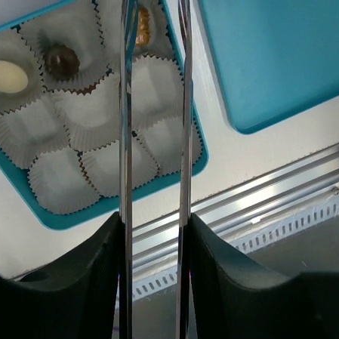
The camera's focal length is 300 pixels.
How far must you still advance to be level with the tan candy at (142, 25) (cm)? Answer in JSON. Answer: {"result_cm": 19.4}
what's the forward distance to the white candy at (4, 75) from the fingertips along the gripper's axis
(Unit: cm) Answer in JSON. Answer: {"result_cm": 15.7}
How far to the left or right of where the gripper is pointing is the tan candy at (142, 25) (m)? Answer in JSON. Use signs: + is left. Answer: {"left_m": 0.011}
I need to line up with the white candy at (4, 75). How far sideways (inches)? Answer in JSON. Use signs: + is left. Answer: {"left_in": 5.2}
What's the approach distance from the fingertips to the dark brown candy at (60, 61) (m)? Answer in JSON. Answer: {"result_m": 0.168}
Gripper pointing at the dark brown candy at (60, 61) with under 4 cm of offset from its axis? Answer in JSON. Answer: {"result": false}
